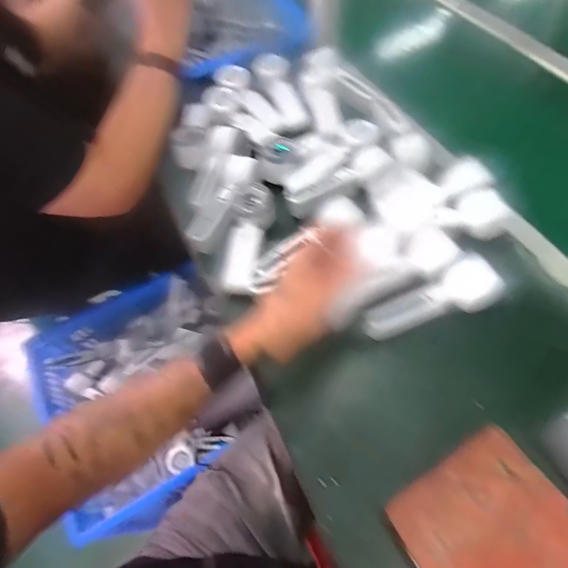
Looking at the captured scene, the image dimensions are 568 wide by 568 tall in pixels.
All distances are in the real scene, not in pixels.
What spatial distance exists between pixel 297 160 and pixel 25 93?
0.377 m

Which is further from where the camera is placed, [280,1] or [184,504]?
[280,1]

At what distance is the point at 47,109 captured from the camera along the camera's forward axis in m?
0.551

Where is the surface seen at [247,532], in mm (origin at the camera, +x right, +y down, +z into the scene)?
(-48, 326, 492)

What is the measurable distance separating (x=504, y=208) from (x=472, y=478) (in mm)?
337

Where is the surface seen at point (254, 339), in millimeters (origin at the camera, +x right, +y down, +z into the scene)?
(-27, 51, 351)

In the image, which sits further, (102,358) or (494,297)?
(102,358)

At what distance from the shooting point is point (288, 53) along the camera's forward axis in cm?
87.5

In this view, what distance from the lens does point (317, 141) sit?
0.599 metres

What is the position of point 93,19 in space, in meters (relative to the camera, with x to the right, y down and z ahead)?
(-0.365, -0.508, 0.727)

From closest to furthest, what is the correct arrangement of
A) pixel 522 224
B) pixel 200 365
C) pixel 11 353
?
pixel 200 365 → pixel 522 224 → pixel 11 353

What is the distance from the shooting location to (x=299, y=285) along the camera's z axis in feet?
1.200

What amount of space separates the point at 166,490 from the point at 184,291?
428 mm

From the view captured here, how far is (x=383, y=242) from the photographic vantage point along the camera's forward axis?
19.89 inches

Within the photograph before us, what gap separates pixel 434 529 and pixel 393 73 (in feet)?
4.207

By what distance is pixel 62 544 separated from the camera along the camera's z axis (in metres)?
0.630

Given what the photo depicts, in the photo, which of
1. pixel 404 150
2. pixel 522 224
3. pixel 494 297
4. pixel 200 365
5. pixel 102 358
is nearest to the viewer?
pixel 200 365

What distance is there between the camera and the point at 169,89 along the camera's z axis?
62.7cm

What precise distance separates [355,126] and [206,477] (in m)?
0.571

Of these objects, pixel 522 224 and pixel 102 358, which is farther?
pixel 102 358

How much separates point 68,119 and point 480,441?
2.372 feet

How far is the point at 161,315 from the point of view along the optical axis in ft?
3.006

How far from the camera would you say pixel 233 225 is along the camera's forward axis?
523mm
